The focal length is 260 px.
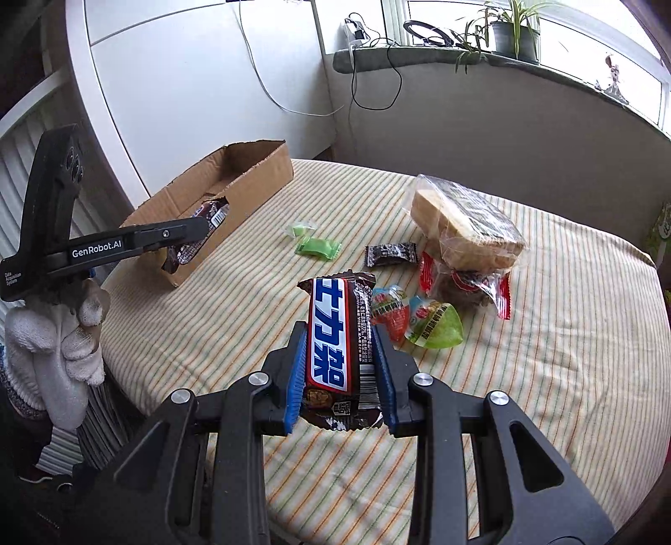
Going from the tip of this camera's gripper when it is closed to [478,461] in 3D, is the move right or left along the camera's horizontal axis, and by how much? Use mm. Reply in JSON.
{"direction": "right", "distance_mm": 42}

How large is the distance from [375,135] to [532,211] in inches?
22.70

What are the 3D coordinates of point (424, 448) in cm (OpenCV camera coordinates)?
(2.2, 4.7, 5.0)

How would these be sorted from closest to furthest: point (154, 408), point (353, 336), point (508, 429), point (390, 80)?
point (508, 429), point (353, 336), point (154, 408), point (390, 80)

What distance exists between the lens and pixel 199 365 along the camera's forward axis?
19.5cm

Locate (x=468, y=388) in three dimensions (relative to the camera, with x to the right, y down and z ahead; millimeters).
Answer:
(94, 89, 152)

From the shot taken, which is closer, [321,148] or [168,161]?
[168,161]

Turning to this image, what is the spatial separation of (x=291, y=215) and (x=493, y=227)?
0.238 meters

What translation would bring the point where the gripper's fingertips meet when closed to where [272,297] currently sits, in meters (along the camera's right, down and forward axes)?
(-0.062, -0.005, 0.107)

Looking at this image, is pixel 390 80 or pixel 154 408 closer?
pixel 154 408

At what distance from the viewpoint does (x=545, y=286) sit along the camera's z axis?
0.634 ft

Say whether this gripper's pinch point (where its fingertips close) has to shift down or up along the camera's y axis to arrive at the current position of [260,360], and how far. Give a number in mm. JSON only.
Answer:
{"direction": "down", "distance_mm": 42}

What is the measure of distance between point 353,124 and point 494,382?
78.8 centimetres

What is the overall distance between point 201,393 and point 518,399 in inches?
9.85

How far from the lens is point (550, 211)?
53.7 cm

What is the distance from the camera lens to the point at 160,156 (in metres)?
0.369

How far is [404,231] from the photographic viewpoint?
27.4 centimetres

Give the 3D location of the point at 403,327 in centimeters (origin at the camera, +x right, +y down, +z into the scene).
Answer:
(5.0, 4.8, 18.7)

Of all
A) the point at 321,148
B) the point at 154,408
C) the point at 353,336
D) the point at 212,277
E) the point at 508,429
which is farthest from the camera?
the point at 321,148

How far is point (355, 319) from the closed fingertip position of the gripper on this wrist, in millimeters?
24

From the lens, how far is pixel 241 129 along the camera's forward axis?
0.507 meters

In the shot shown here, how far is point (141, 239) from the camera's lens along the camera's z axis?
0.396 feet

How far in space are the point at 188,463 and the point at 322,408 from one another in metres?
0.058

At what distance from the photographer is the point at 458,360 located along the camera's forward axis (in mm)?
169

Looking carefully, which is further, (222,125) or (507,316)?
(222,125)

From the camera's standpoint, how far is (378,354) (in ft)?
0.306

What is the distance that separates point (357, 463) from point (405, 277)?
163mm
